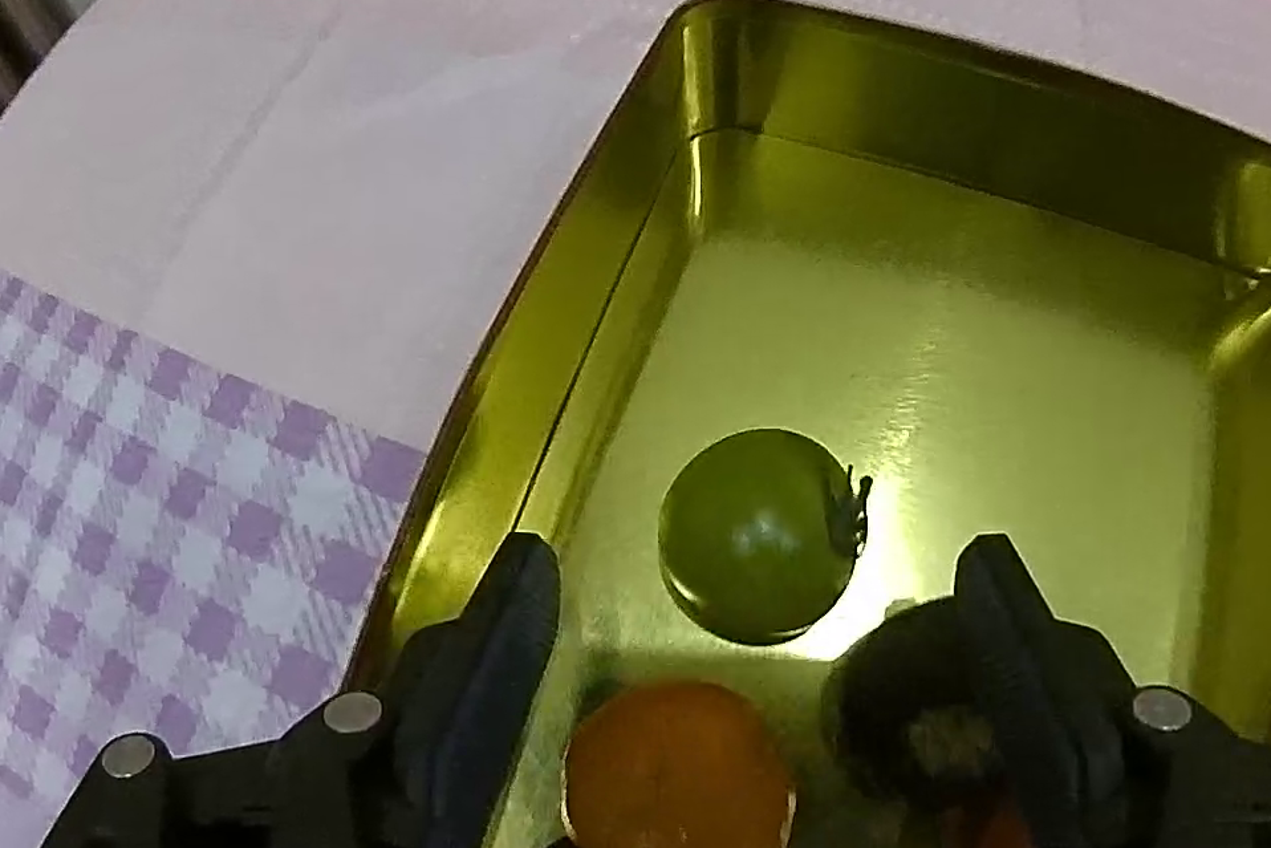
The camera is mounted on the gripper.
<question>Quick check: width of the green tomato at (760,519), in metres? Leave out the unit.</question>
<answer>0.035</answer>
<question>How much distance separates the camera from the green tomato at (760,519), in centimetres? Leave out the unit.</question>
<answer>13.5</answer>
